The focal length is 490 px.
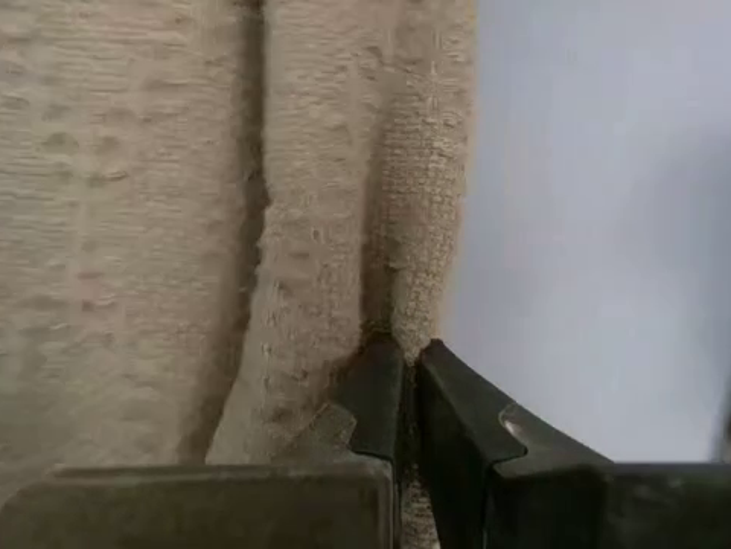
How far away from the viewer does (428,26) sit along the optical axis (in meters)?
0.095

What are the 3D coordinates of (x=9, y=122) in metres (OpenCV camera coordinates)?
(-0.069, -0.029, 0.095)

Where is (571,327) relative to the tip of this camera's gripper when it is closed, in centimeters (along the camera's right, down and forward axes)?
(4.3, -0.7, 1.4)

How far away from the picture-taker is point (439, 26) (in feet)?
0.311

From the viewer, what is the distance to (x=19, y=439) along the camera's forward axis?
0.324ft

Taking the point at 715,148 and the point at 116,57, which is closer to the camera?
the point at 116,57

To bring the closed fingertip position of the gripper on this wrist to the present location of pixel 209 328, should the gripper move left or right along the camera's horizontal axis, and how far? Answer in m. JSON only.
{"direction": "left", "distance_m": 0.043}

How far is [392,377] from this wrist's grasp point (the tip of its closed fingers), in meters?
0.026

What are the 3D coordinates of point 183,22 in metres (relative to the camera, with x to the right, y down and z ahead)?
(-0.037, -0.051, 0.099)

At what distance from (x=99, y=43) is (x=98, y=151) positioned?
21 mm

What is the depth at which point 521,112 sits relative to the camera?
116 mm

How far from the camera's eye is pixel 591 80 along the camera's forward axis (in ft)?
0.394

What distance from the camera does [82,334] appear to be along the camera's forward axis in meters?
0.100

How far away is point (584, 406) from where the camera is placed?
12.6 centimetres

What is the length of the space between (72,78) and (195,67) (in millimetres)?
24

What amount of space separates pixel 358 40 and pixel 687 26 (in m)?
0.092

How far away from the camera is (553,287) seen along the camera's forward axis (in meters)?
0.122

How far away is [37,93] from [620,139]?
0.131 m

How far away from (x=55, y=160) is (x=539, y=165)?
0.345ft

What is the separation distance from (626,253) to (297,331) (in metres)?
0.088

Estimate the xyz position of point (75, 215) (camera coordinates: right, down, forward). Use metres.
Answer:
(-0.058, -0.012, 0.098)

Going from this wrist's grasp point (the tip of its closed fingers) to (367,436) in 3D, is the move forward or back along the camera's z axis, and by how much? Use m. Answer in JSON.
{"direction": "back", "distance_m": 0.045}

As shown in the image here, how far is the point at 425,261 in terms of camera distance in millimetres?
98
